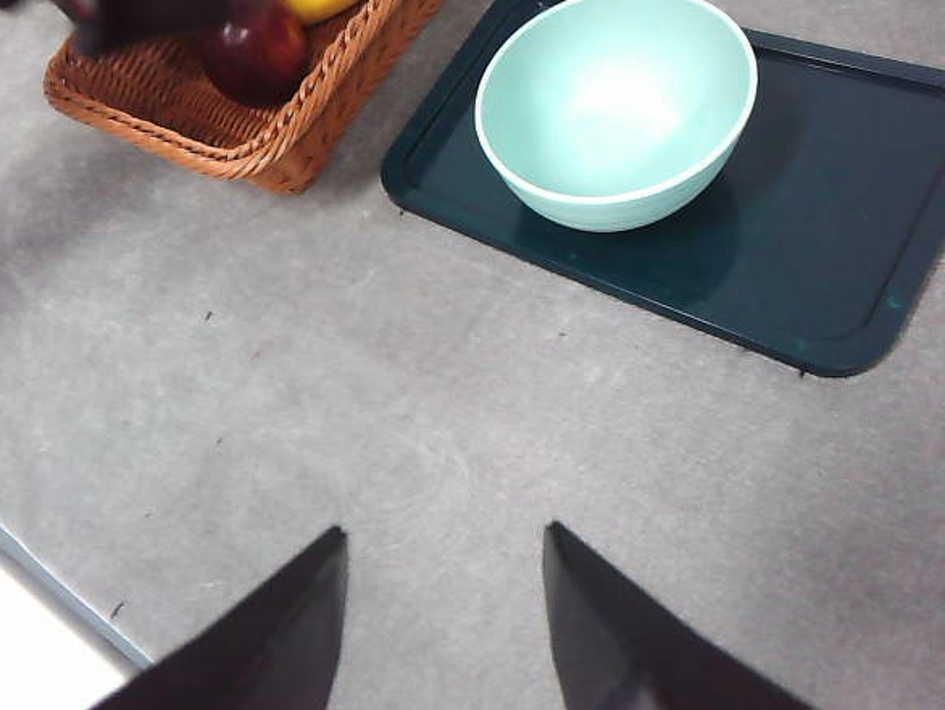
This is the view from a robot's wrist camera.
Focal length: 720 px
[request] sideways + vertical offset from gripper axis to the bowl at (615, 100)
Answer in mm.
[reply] right by 89 / up by 67
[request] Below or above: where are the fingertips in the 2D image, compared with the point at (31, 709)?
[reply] above
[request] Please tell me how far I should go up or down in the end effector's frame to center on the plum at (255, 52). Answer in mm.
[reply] up by 92
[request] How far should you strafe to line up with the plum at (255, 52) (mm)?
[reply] left by 104
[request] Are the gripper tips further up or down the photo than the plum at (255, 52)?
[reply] down
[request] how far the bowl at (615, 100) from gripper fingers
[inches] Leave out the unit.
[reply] 12.4
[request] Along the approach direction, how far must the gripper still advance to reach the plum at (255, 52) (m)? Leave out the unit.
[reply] 0.343
